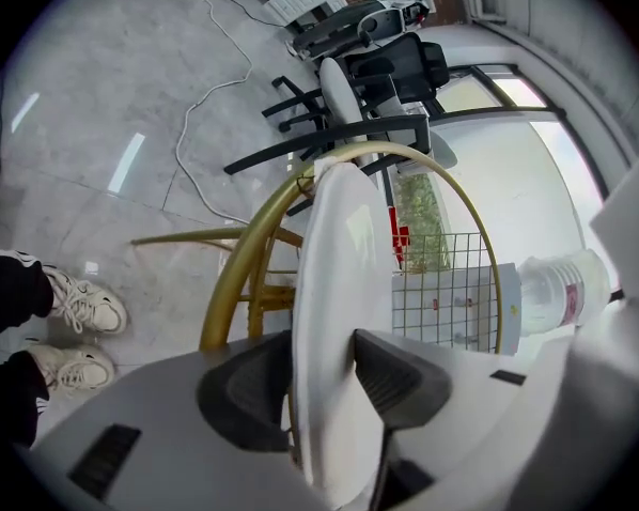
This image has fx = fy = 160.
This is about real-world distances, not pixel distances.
Quick check: how far is point x=239, y=119 from point x=440, y=211? A rough figure will do.
138 centimetres.
Estimate depth: point x=196, y=333. A rough figure will do.
39 centimetres.
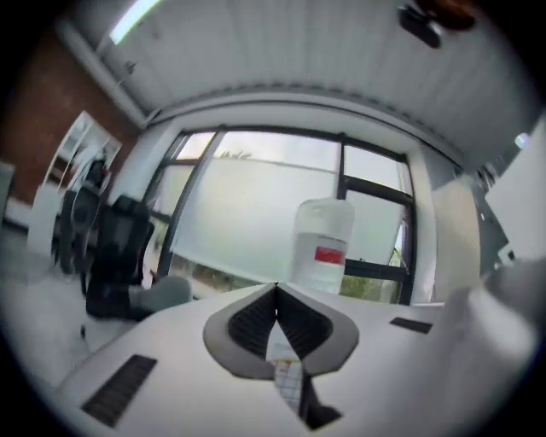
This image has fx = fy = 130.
Quick check: how far is point x=278, y=166 from point x=307, y=280? A rough figure will do.
126 centimetres.
Estimate depth: point x=338, y=268. A rough figure will do.
46 centimetres.
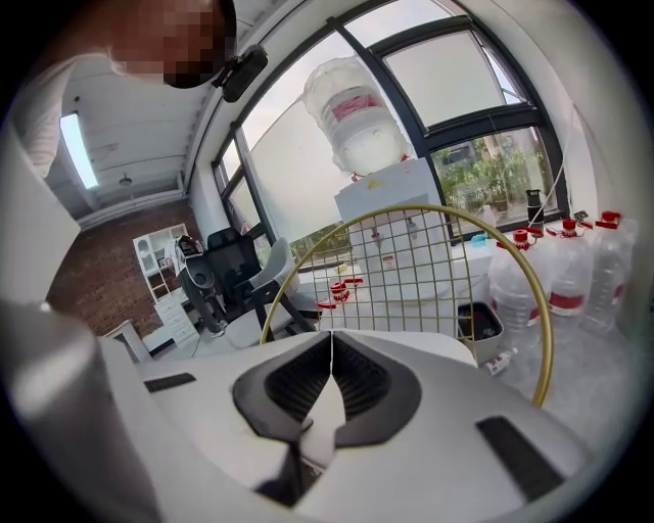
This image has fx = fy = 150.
Quick check: how far is point x=310, y=233 from point x=316, y=159? A rough figure will do.
71 centimetres.
Estimate depth: point x=310, y=233. A rough figure will do.
157 centimetres.
